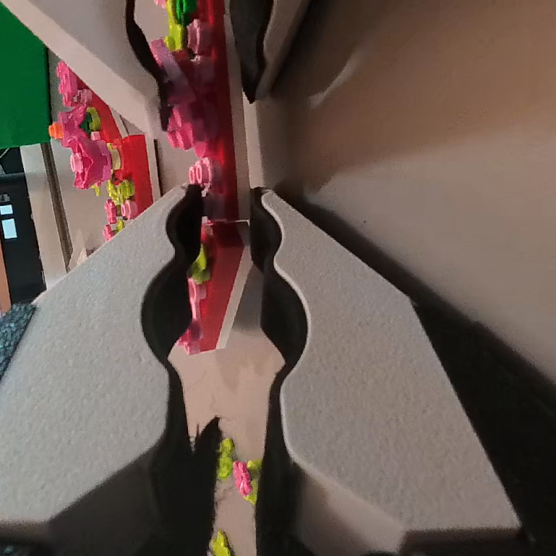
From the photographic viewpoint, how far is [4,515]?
0.06 metres

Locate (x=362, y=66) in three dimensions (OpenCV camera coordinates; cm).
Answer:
(1.6, -4.1, 11.3)

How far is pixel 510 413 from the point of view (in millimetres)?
81

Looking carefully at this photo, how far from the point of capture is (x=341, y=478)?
0.07 meters

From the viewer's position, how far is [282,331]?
10.6cm

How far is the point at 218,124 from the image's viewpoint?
13.4 centimetres

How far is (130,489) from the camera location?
68mm

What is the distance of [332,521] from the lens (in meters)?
0.07

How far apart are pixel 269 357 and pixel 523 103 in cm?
10.2

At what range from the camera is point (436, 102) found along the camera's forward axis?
98mm

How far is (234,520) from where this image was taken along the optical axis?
21.0cm

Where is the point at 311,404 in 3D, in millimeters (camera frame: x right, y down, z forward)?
(4, 17, 80)

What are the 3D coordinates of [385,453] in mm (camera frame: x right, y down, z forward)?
(13, 22, 74)
